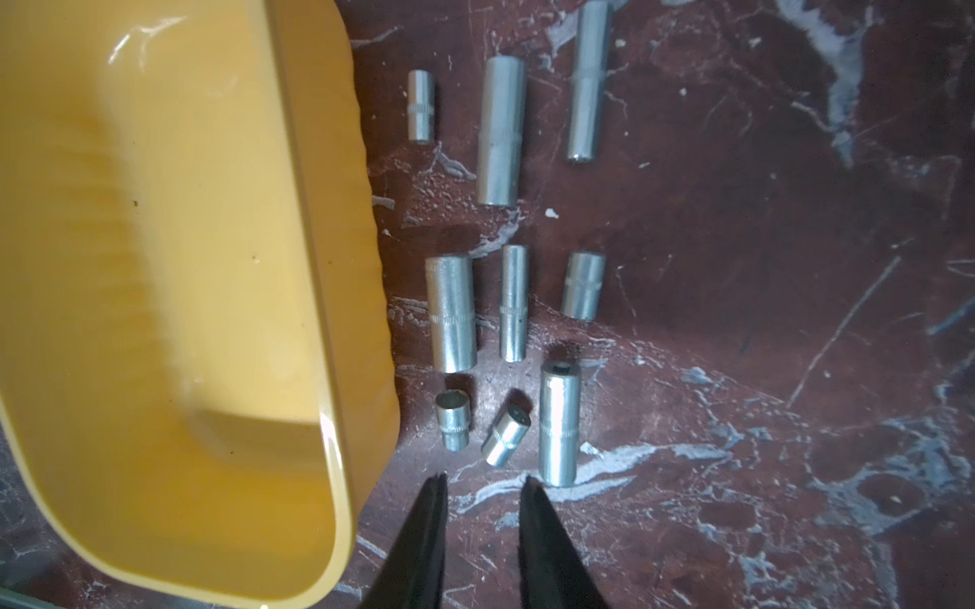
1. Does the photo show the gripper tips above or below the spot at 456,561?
above
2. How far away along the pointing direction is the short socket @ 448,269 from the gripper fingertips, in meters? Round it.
0.07 m
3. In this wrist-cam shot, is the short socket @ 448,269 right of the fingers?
no
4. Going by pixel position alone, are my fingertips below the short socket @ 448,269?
yes
